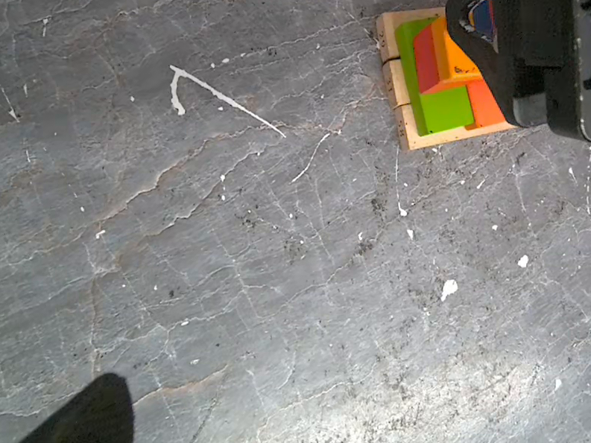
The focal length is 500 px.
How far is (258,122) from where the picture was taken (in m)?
0.280

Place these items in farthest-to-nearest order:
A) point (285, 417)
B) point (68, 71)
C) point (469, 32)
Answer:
point (285, 417) → point (68, 71) → point (469, 32)

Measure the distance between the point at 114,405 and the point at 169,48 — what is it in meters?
0.208

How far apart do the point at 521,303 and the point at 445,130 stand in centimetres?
11.5

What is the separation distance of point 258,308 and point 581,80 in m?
0.205

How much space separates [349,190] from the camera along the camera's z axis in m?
0.287

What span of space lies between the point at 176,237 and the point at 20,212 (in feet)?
0.235

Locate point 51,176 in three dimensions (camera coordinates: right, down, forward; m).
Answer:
(-0.117, -0.024, 0.270)

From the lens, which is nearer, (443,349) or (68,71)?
(68,71)

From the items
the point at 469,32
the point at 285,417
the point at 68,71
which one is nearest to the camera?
the point at 469,32

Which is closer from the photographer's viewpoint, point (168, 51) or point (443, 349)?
point (168, 51)

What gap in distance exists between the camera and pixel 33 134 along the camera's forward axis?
26.8 cm

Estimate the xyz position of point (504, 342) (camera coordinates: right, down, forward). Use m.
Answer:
(0.126, 0.067, 0.303)

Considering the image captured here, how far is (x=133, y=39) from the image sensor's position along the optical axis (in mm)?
271

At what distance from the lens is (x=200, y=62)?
0.275 meters

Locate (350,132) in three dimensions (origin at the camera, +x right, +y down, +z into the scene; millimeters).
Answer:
(33, -49, 286)

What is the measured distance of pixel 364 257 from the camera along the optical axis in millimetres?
290

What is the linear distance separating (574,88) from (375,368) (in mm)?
206

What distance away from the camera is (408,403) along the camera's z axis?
0.297 m

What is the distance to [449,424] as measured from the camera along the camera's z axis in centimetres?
30.0

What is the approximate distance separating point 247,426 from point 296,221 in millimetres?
99

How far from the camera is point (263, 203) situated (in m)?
0.282

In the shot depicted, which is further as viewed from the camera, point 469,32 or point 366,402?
point 366,402
